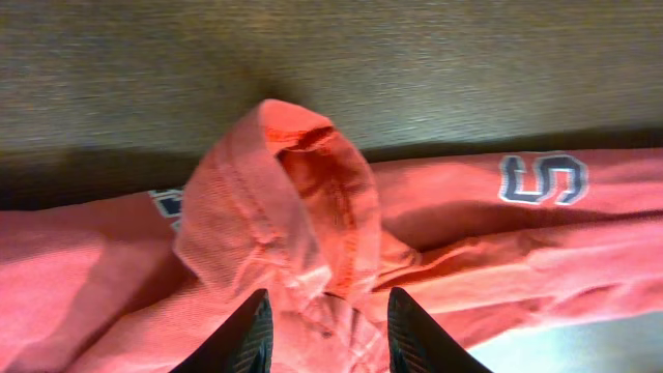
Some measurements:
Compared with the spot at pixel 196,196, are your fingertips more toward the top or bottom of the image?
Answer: bottom
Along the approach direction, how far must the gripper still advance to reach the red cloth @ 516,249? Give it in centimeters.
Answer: 7.5
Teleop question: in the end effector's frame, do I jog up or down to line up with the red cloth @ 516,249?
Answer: down
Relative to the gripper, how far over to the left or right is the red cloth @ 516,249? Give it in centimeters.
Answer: 9.9 to the right
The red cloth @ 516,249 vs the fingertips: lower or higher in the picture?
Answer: higher
